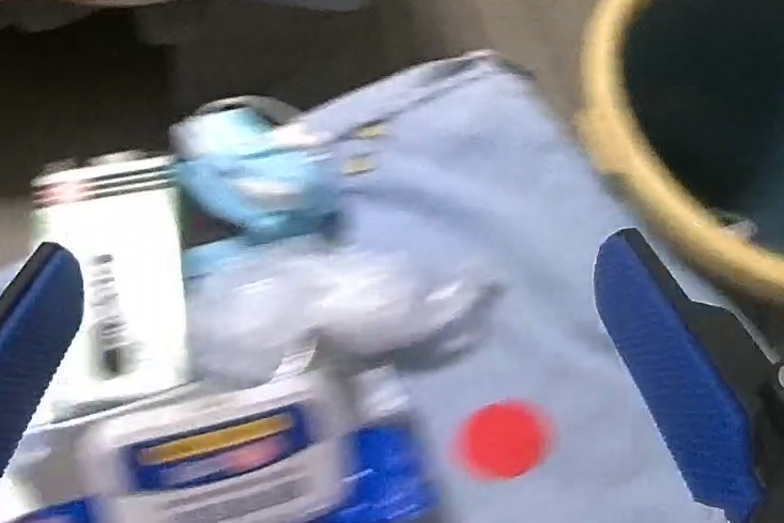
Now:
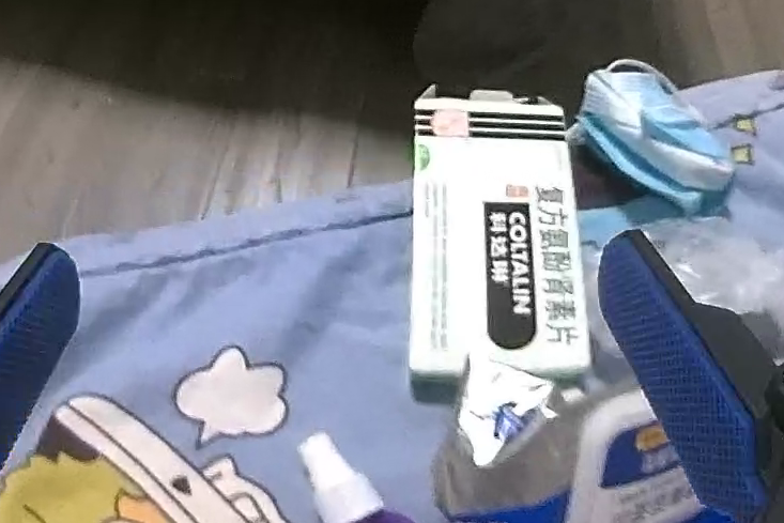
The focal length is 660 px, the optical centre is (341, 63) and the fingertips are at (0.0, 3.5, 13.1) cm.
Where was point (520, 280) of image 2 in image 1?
[110, 321]
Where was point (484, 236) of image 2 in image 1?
[89, 285]
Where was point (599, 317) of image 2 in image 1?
[191, 345]
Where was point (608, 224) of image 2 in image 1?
[217, 257]
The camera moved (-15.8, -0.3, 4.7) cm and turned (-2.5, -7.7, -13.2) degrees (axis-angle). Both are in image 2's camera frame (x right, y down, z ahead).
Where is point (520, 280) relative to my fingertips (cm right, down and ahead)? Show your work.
Same point in image 1: (110, 321)
Lens distortion: too large to triangulate
Depth by eye ≈ 24.6 cm
Right of the camera ≈ 7.1 cm
Down from the camera ≈ 8.6 cm
Offset = (right, down, depth) - fingertips = (7.1, 8.6, 24.6) - (0.0, 3.5, 13.1) = (7.1, 5.1, 11.5) cm
If I closed now, would that point be between the fingertips? no
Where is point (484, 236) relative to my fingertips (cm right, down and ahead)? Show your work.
Same point in image 1: (89, 285)
Lens distortion: too large to triangulate
Depth by eye ≈ 25.9 cm
Right of the camera ≈ 5.9 cm
Down from the camera ≈ 7.0 cm
Offset = (right, down, depth) - fingertips = (5.9, 7.0, 25.9) - (0.0, 3.5, 13.1) = (5.9, 3.5, 12.8) cm
If I closed now, would that point be between the fingertips? no
